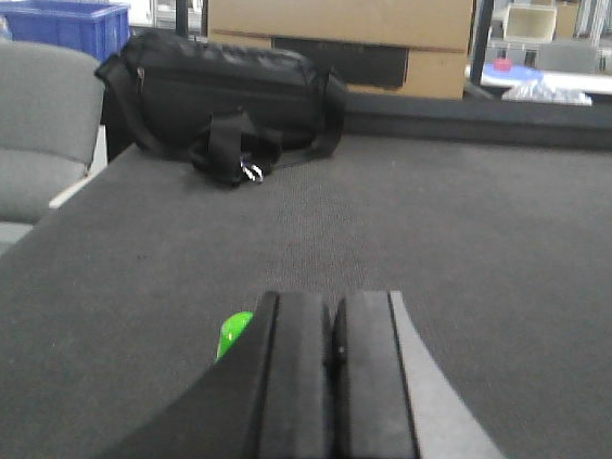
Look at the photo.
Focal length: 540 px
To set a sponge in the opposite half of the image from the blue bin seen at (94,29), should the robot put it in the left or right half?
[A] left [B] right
B
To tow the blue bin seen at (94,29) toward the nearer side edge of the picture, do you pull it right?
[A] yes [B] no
B
